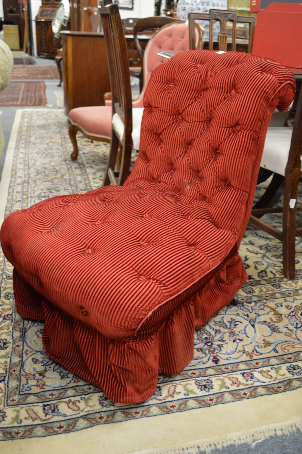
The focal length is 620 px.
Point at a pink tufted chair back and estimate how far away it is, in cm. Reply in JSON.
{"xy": [167, 44], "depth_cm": 372.6}
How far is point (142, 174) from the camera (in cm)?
271.2
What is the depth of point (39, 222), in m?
2.426
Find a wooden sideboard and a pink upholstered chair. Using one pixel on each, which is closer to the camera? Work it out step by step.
Wooden sideboard: pixel (84, 69), depth ≈ 447.7 cm
Pink upholstered chair: pixel (103, 115), depth ≈ 373.2 cm
Depths: 373.2 < 447.7
Closer to the camera: pink upholstered chair
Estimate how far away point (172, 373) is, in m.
2.359
